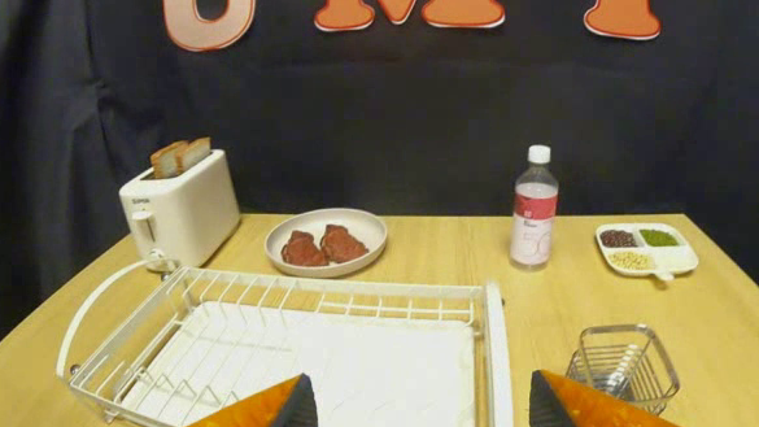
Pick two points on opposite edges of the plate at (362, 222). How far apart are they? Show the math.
Real size ≈ 19.2 cm
Edges: (265, 243), (385, 243)
Size in the image = 385 − 265 = 120 px
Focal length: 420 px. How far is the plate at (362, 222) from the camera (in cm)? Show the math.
Depth = focal length × real size ÷ size in the image = 420 × 19.2 ÷ 120 = 67.2 cm
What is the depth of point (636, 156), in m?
0.723
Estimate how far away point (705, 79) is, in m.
0.635
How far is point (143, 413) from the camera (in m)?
0.302
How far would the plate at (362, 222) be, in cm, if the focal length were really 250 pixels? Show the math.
Depth = focal length × real size ÷ size in the image = 250 × 19.2 ÷ 120 = 40.0 cm
